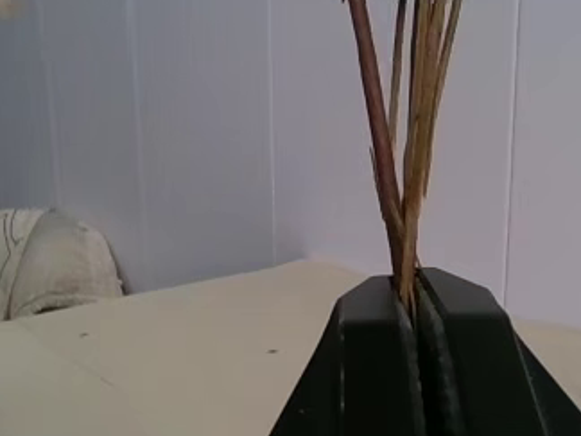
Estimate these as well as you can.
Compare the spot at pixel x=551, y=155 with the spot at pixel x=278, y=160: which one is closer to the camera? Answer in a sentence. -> In the comparison between the spot at pixel x=551, y=155 and the spot at pixel x=278, y=160, the closer to the camera is the spot at pixel x=551, y=155.
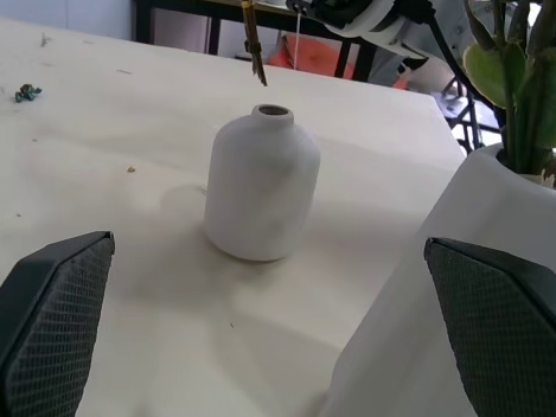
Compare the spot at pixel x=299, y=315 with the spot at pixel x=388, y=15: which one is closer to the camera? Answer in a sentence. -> In the comparison between the spot at pixel x=299, y=315 and the spot at pixel x=388, y=15, the closer to the camera is the spot at pixel x=299, y=315.
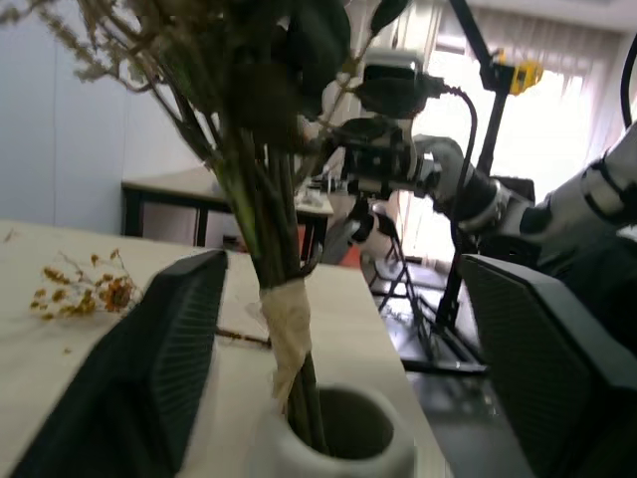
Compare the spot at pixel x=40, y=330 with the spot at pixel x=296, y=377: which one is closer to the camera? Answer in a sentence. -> In the comparison between the spot at pixel x=40, y=330 and the spot at pixel x=296, y=377, the closer to the camera is the spot at pixel x=296, y=377.
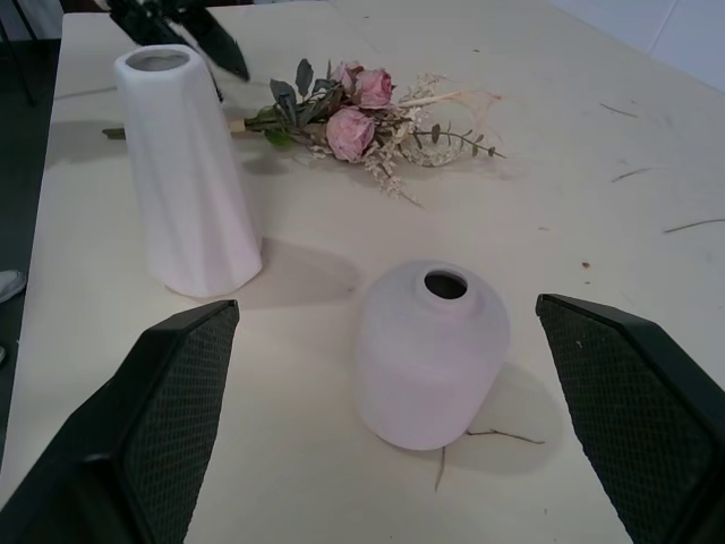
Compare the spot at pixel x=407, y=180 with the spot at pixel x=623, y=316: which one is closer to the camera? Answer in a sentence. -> In the comparison between the spot at pixel x=407, y=180 and the spot at pixel x=623, y=316, the closer to the camera is the spot at pixel x=623, y=316.
